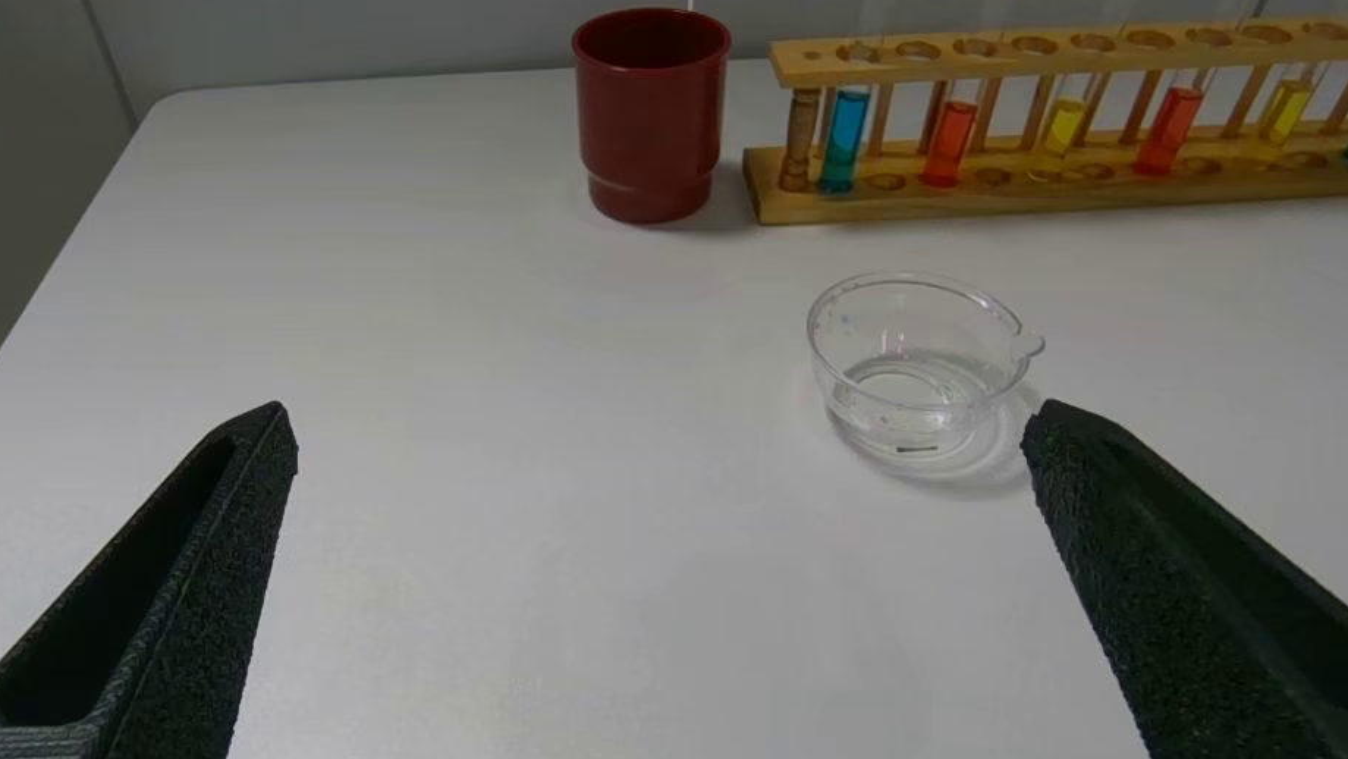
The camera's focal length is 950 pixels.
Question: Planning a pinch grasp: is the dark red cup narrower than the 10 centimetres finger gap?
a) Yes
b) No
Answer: a

